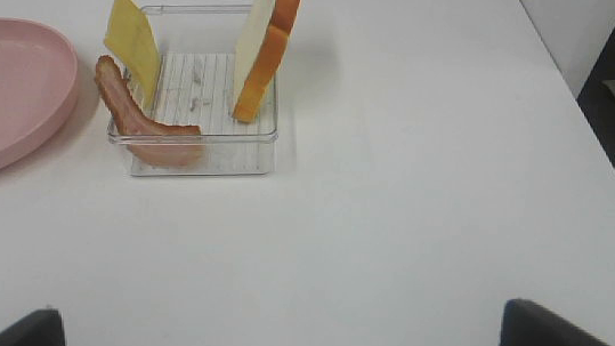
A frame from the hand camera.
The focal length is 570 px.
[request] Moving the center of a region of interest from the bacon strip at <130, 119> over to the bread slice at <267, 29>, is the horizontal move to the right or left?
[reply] right
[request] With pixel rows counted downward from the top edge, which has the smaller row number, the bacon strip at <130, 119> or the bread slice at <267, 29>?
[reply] the bread slice
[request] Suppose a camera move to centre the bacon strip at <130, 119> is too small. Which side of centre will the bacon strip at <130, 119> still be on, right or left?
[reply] left
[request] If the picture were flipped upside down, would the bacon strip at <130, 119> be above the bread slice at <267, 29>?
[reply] yes
